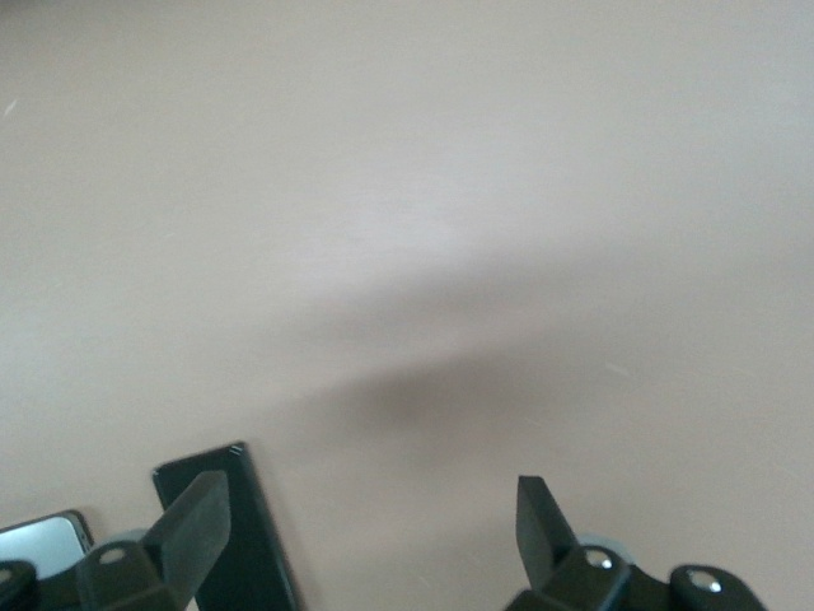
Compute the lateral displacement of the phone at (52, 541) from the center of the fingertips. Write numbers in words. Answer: Left twenty-five centimetres
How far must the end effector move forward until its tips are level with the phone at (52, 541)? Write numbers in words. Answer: Nineteen centimetres
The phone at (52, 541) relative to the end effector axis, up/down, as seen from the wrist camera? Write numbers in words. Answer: Down fourteen centimetres
